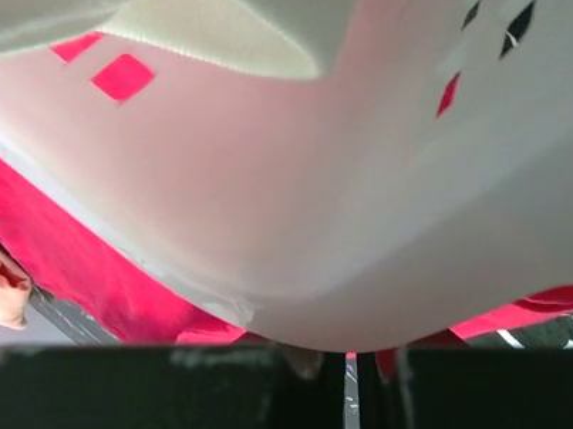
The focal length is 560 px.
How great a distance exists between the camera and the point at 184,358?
0.035 m

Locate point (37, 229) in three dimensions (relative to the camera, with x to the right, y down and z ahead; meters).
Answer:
(-0.235, 0.013, 0.566)

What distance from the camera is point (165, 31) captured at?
9.8 cm

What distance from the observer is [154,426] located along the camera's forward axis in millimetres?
33

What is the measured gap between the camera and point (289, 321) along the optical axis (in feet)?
0.279

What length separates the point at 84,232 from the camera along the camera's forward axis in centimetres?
48.3

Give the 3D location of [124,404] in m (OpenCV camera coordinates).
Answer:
(-0.009, 0.011, 0.034)

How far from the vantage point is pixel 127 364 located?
3.6cm

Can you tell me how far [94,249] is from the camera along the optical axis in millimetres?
500

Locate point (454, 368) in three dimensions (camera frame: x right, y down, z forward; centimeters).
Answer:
(1.0, 0.9, 3.3)

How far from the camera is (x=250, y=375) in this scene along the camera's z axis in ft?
0.115

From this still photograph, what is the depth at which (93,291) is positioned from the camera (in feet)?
1.980
